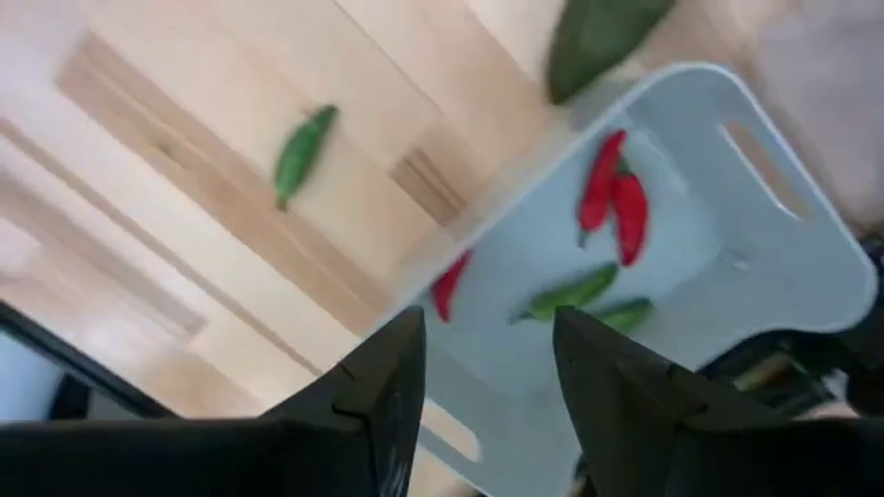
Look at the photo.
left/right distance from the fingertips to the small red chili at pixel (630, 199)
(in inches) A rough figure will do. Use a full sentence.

The side offset from the fingertips to the small red chili at pixel (630, 199) works out to 3 inches right.

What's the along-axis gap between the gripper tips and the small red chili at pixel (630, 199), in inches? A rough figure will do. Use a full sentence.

Projected onto the approach axis, the distance from the fingertips to the small red chili at pixel (630, 199) comes to 5 inches.

